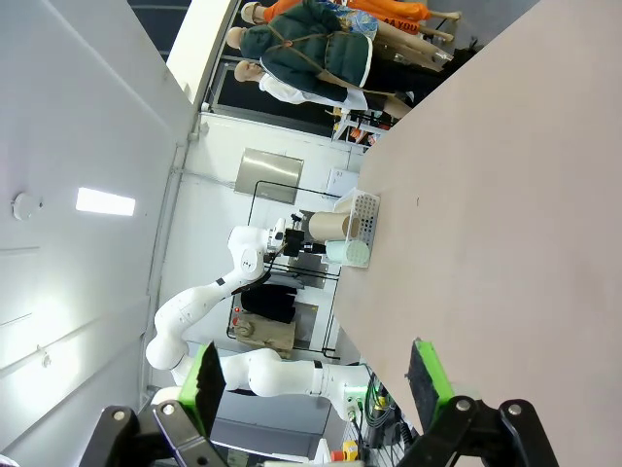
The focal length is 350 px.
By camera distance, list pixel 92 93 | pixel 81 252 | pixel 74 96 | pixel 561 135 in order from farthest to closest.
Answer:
1. pixel 81 252
2. pixel 92 93
3. pixel 74 96
4. pixel 561 135

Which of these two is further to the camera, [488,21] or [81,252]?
[81,252]

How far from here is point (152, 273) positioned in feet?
12.98

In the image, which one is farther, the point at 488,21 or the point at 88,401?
the point at 88,401

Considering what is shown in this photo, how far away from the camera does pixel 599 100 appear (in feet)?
0.74

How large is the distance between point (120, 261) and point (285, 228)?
2640 mm

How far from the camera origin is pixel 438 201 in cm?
56.0

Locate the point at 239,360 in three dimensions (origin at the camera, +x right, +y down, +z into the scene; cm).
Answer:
(-22.4, 34.7, 102.9)

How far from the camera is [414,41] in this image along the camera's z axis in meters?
2.00

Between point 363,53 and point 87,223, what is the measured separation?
7.386 ft

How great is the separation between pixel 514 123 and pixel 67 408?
3352 millimetres

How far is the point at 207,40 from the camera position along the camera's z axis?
3651 millimetres

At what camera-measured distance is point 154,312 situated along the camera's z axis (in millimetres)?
4104

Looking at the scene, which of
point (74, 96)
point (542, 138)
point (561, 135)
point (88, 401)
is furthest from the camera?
point (88, 401)

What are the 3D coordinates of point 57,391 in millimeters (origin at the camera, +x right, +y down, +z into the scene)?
(-1984, 1127, 2074)

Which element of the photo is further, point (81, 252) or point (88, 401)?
point (88, 401)

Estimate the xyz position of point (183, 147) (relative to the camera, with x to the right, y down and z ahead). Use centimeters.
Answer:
(-157.5, -120.1, 398.9)

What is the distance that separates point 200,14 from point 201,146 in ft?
5.73

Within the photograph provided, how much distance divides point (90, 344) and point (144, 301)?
1.23 metres

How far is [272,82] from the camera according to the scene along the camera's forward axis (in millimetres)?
2185

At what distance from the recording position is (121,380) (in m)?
3.50

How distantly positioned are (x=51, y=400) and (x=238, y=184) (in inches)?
122.63

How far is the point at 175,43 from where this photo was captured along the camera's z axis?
360.5cm
